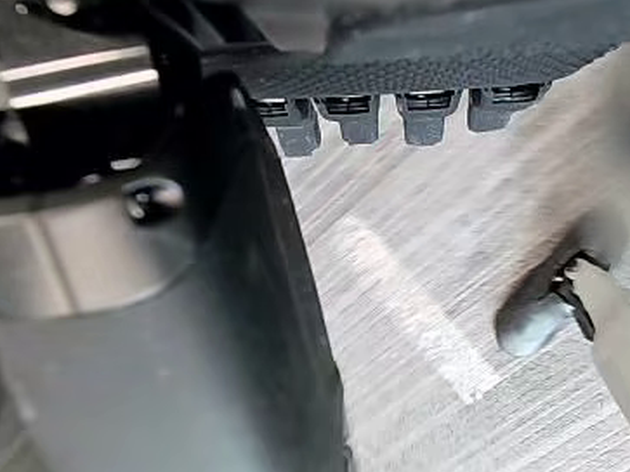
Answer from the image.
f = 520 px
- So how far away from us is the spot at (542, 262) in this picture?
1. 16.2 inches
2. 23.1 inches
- 2
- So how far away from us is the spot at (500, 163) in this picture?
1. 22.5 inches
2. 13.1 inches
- 1
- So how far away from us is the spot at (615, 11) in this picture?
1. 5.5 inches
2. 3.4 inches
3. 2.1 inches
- 3
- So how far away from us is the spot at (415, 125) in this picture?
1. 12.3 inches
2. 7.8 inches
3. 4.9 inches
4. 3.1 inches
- 3
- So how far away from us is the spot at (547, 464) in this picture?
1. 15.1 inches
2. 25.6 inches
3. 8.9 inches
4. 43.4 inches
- 2
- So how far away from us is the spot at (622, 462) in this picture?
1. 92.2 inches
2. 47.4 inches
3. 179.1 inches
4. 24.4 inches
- 4
